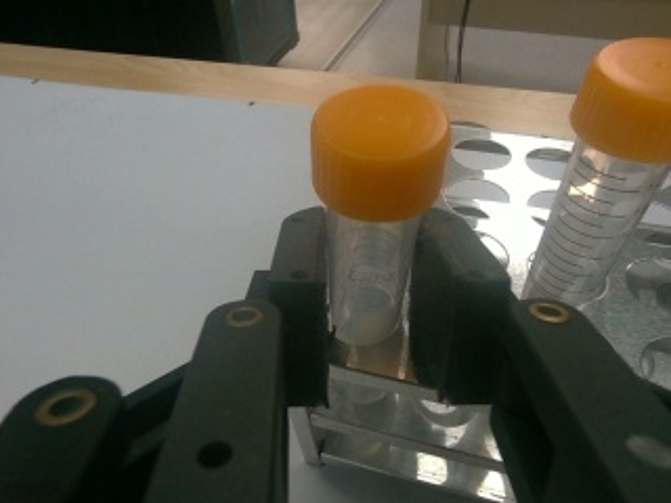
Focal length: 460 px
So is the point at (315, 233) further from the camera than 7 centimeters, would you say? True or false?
True
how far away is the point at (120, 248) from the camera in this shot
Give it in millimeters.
About 235 millimeters
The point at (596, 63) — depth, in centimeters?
About 7.3 centimeters
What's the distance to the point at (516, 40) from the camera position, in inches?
About 79.8 inches
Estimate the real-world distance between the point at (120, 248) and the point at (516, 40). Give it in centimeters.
About 222.4 centimeters
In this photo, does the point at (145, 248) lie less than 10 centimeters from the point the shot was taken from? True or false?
False
